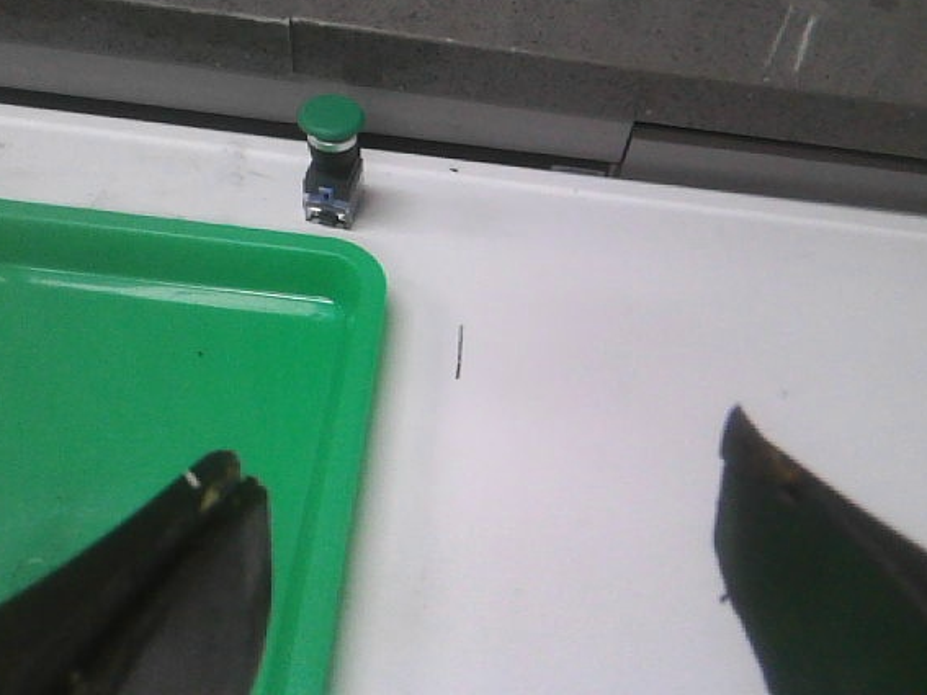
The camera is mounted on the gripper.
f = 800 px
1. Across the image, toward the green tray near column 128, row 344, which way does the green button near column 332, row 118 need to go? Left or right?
Left.
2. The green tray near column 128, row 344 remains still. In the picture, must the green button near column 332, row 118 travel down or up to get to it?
Down.
